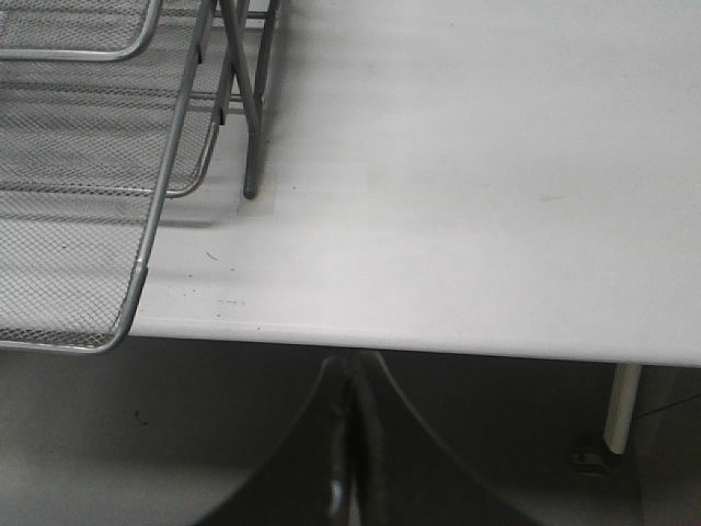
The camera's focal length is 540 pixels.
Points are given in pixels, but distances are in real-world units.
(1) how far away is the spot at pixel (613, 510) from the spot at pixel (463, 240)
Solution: About 79.6 centimeters, straight-line.
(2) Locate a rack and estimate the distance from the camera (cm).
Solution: (144, 252), 29.2 centimeters
